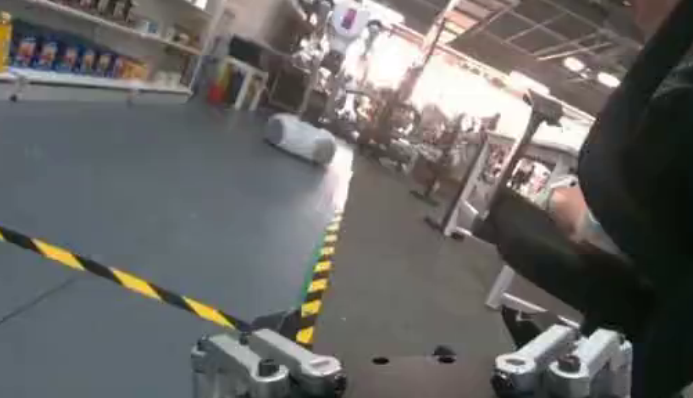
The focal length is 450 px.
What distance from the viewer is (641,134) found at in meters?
0.516

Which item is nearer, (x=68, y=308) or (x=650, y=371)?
(x=650, y=371)

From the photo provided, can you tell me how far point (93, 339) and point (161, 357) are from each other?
4.40 inches

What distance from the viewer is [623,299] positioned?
1.891 ft

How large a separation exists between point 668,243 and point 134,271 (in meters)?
1.014

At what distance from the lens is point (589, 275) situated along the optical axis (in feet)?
1.980

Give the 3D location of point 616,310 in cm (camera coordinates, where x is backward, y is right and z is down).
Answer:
(-57.8, 36.5, 15.1)

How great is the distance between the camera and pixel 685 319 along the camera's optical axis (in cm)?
49.2

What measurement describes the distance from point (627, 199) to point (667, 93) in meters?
0.133

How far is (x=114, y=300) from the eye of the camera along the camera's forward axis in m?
0.905

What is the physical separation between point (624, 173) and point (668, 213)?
0.067 metres

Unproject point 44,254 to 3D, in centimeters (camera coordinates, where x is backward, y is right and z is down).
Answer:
(-96.4, -61.4, 11.5)

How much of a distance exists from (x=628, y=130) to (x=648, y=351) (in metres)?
0.273

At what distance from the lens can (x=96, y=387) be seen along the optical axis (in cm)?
68.8

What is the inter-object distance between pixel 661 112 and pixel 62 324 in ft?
3.122

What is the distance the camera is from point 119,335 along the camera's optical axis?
816 millimetres

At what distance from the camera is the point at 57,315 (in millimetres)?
806

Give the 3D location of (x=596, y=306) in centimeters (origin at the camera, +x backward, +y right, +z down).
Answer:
(-59.5, 34.7, 14.8)

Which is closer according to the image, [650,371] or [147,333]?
[650,371]

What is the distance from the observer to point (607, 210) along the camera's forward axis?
540mm
